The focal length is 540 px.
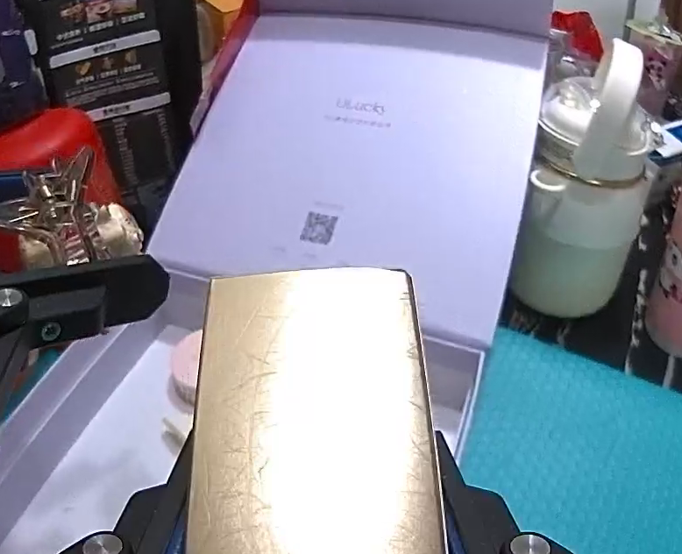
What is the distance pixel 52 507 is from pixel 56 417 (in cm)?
5.4

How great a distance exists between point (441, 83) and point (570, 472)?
9.80 inches

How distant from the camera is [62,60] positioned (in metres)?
0.333

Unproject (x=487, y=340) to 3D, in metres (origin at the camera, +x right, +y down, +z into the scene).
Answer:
(0.076, 0.033, 0.272)

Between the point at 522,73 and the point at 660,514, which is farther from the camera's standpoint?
the point at 522,73

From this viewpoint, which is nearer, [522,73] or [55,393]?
[55,393]

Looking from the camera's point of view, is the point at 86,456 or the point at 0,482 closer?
the point at 0,482

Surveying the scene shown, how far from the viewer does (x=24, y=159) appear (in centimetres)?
27.3

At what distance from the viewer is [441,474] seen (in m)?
0.094

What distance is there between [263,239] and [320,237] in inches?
1.38

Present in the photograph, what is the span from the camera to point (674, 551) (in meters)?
0.226

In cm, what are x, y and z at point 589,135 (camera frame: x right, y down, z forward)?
(14.1, -8.1, 27.5)

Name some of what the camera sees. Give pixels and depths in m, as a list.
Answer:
- teal mat (635, 492): 0.257 m
- gold carton (320, 518): 0.081 m

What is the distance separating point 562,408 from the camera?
0.302 metres

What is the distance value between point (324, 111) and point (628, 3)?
72.2cm

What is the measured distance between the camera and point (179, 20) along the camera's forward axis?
341 millimetres

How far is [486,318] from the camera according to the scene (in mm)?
275

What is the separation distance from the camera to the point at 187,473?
0.303 ft
